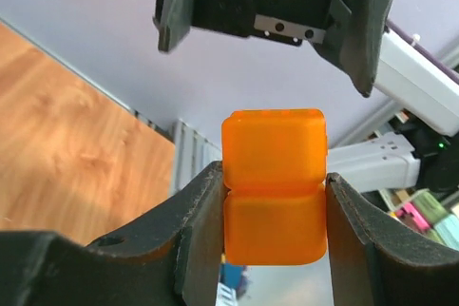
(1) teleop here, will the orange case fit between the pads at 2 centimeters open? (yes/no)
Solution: No.
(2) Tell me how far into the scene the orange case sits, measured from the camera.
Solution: 12.8 centimeters.
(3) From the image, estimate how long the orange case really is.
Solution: 5.4 centimeters.
